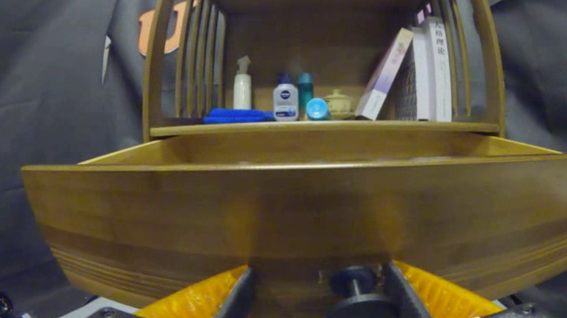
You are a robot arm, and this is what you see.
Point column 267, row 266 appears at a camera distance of 5.6 inches.
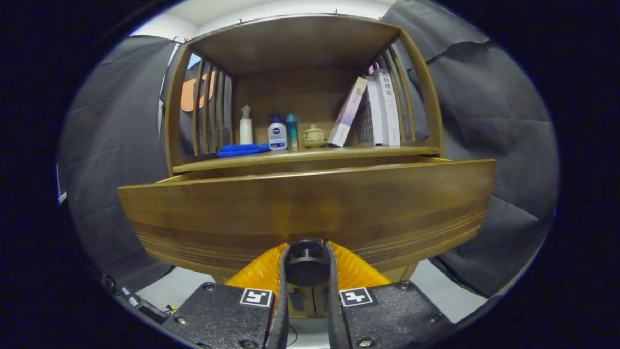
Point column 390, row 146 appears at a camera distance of 12.2 inches.
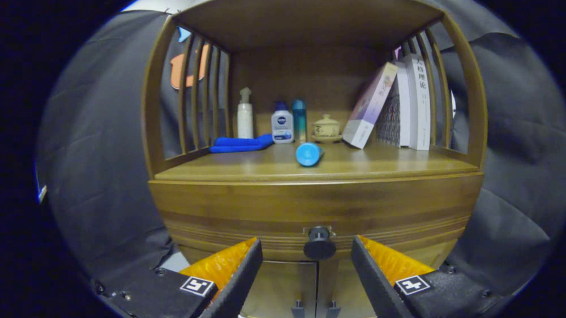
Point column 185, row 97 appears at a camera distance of 12.6 inches.
